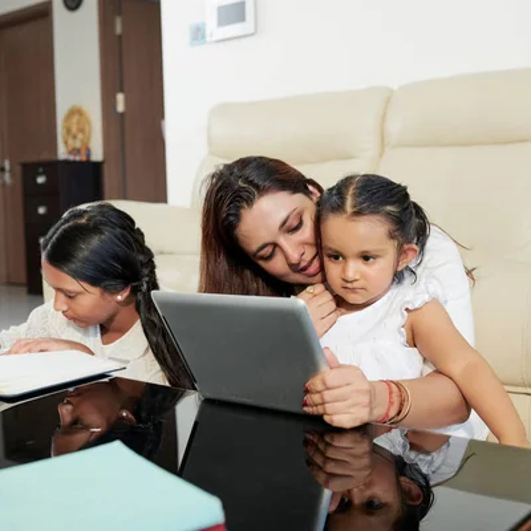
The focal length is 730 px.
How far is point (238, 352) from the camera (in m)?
0.81
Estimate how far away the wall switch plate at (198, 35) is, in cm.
319.5
